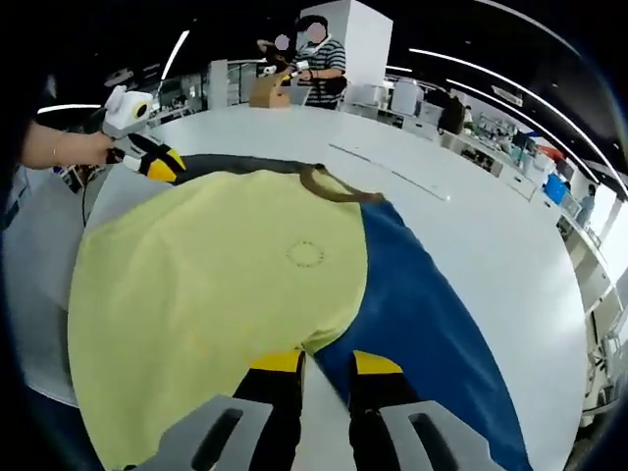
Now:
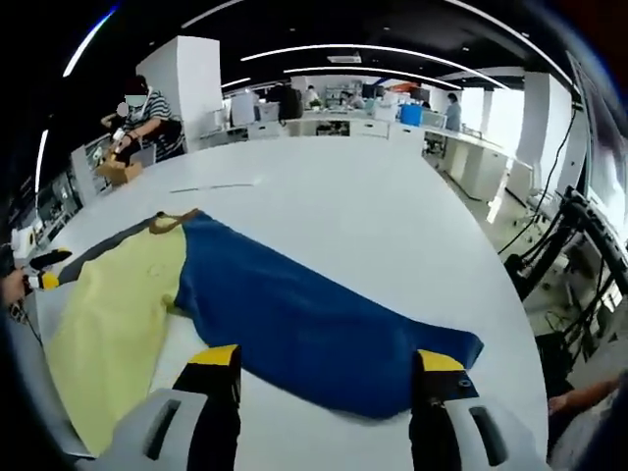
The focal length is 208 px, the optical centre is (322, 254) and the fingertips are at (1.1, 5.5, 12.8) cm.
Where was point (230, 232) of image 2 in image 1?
[430, 262]
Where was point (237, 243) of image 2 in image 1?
[436, 283]
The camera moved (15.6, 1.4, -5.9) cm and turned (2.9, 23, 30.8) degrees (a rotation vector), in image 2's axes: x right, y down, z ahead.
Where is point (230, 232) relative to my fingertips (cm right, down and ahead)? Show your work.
Same point in image 1: (430, 262)
Lens distortion: too large to triangulate
Depth ≈ 28.5 cm
Right of the camera ≈ -13.6 cm
Down from the camera ≈ -3.3 cm
From the fingertips = (right, down, depth) - fingertips = (-13.6, -3.3, 28.5) - (1.1, 5.5, 12.8) = (-14.7, -8.8, 15.7) cm
Between the fingers? no
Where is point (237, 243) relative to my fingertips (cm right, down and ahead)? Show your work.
Same point in image 1: (436, 283)
Lens distortion: too large to triangulate
Depth ≈ 26.4 cm
Right of the camera ≈ -11.4 cm
Down from the camera ≈ -1.4 cm
From the fingertips = (right, down, depth) - fingertips = (-11.4, -1.4, 26.4) - (1.1, 5.5, 12.8) = (-12.5, -6.9, 13.6) cm
Between the fingers? no
